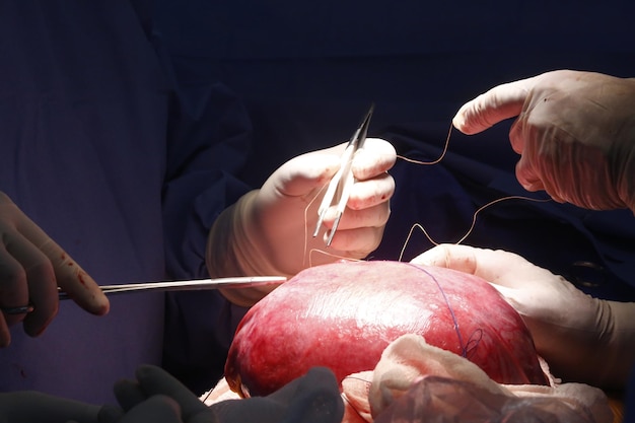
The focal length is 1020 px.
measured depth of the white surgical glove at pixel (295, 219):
756 millimetres
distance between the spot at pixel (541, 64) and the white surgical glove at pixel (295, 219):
289 millimetres
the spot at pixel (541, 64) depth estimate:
898 millimetres
